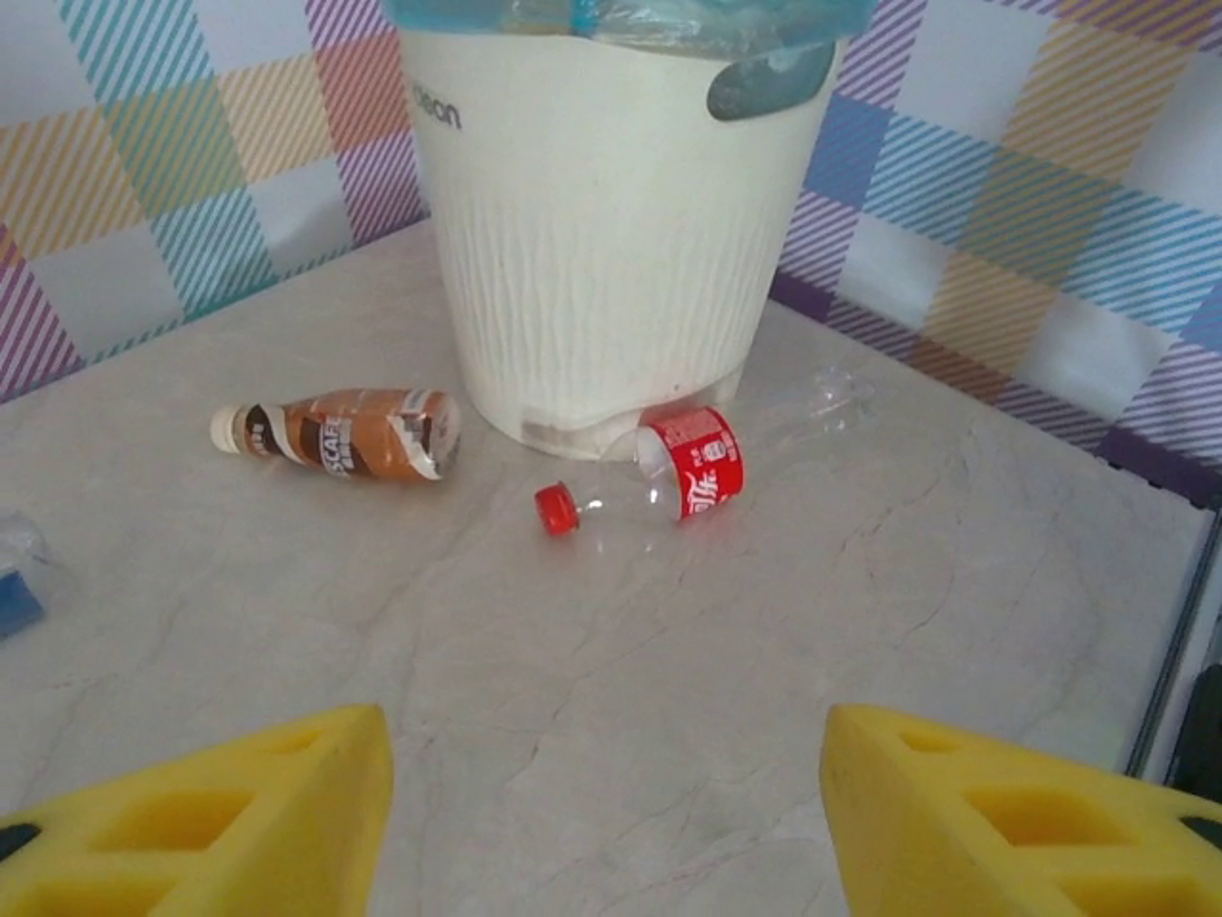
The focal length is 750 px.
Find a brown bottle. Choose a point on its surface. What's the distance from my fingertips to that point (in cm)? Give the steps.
Where the fingertips would meet: pixel (606, 744), depth ≈ 9.3 cm
Brown bottle: pixel (354, 430), depth ≈ 47.2 cm
Ahead = object depth - fingertip depth = 47.2 - 9.3 = 37.9 cm
Right of the fingertips ≈ -15.6 cm
Down from the fingertips ≈ -5.4 cm
Distance = sqrt(ahead^2 + right^2 + down^2) = sqrt(37.9^2 + (-15.6)^2 + (-5.4)^2) = 41.3 cm
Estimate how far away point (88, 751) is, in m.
0.372
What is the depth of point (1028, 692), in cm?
42.4
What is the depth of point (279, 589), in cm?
44.5
